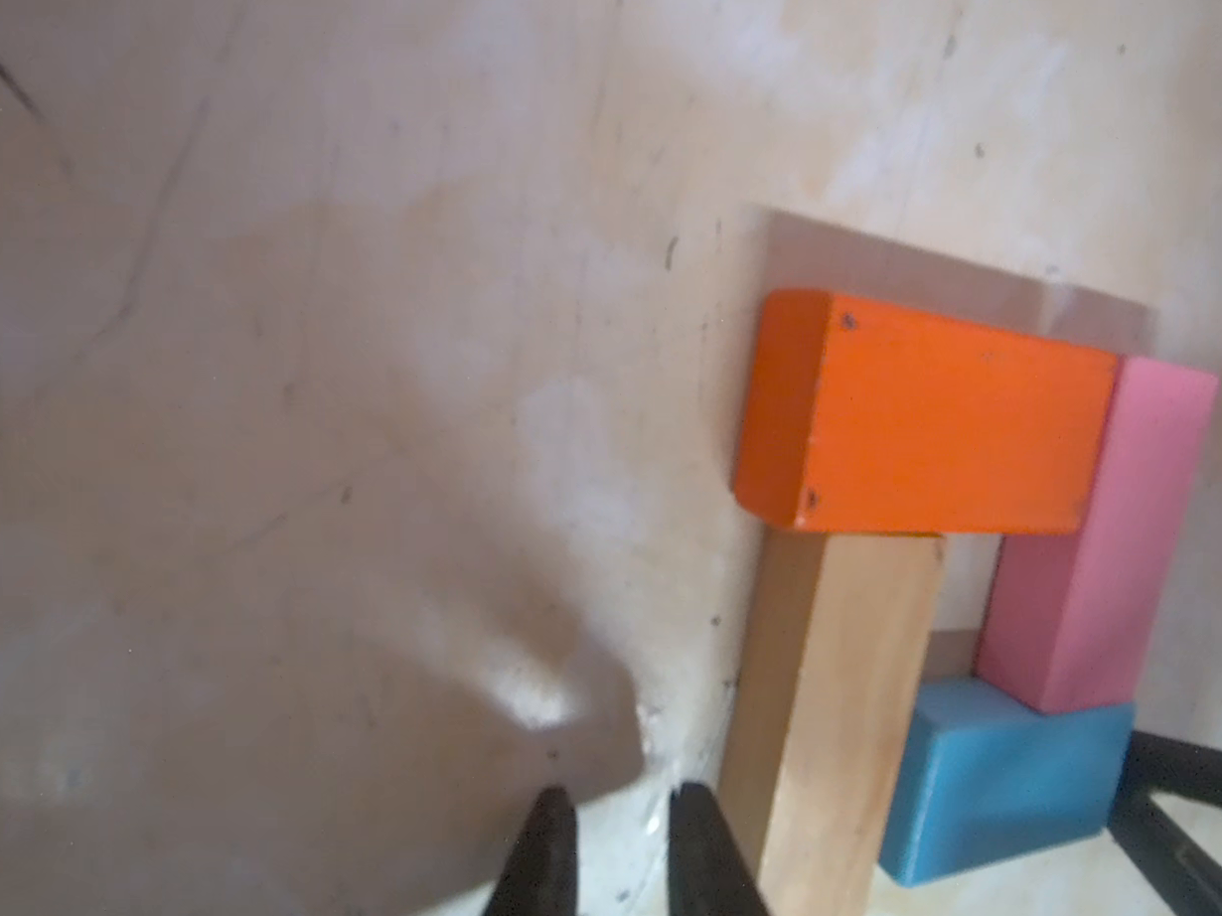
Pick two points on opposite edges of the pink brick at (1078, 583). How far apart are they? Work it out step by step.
Real size ≈ 6.0 cm
Endpoints: (1042, 712), (1141, 359)
Size in the image = √((1141 − 1042)² + (712 − 359)²) = 367 px
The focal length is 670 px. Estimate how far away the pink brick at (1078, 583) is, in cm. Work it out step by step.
Distance = focal length × real size / size in the image = 670 × 6.0 / 367 = 11.0 cm
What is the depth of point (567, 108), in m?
0.079
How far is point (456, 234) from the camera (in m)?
0.077
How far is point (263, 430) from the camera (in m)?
0.072
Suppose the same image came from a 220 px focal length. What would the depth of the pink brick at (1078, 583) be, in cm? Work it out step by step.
Distance = focal length × real size / size in the image = 220 × 6.0 / 367 = 3.6 cm
